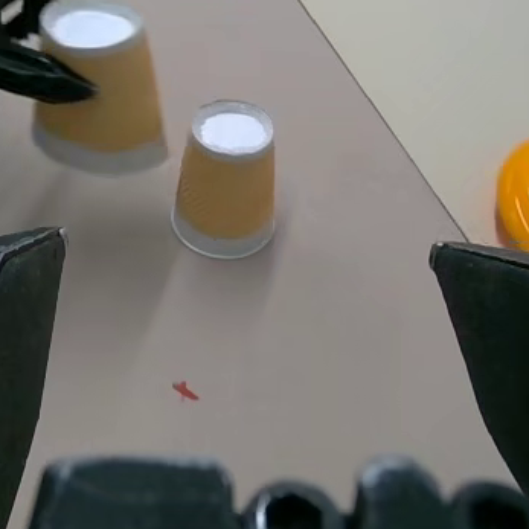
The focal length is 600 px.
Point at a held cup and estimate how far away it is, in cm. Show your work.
Location: (98, 76)
Edge pixels: (100, 3), (100, 173)
Size in pixels = 173 - 3 = 170 px
Physical size ≈ 10.4 cm
Distance = focal length × physical size / size in pixels = 600 × 10.4 / 170 = 36.7 cm
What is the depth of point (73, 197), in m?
0.422
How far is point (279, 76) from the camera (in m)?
0.545
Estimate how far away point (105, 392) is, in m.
0.328
